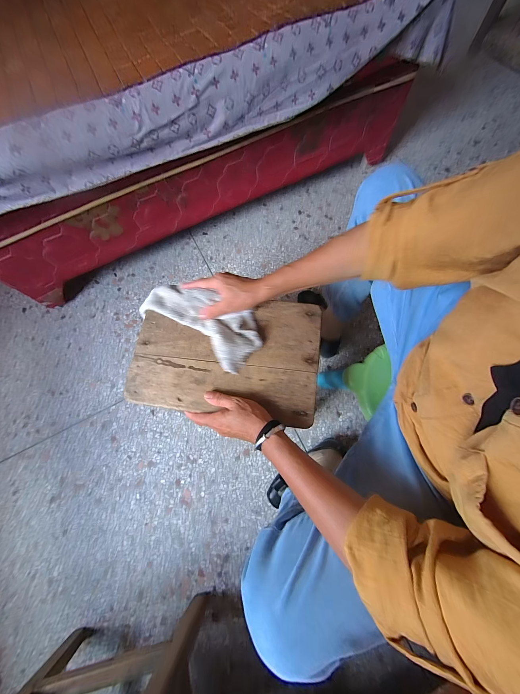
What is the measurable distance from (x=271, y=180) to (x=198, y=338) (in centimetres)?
66.9

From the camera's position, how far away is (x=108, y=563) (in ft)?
2.079

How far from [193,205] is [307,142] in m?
0.396

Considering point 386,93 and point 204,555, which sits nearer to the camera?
point 204,555

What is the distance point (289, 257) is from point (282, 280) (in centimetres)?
55.6

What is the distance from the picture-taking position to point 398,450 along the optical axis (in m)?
0.374

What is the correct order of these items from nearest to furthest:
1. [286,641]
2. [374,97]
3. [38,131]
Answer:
1. [286,641]
2. [38,131]
3. [374,97]

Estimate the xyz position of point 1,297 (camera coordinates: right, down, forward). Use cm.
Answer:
(-92.4, -17.5, 89.6)

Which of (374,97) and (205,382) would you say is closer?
(205,382)

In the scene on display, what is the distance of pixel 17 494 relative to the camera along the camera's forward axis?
0.698 m

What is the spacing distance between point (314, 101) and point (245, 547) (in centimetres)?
110.7

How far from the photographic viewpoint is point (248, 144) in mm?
662

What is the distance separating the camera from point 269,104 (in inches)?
22.85

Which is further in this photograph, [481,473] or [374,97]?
[374,97]

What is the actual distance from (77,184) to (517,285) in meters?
0.758

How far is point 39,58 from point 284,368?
2.724 feet

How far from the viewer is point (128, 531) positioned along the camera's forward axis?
0.655 m

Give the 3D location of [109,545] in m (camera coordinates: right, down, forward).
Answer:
(-0.387, 0.512, 0.646)

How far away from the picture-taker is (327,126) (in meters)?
0.750

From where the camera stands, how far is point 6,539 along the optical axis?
0.665 meters

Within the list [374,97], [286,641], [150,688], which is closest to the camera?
[286,641]

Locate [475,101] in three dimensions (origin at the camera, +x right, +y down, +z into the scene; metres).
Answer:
(0.954, -1.082, 1.108)

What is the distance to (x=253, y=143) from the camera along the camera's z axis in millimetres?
666
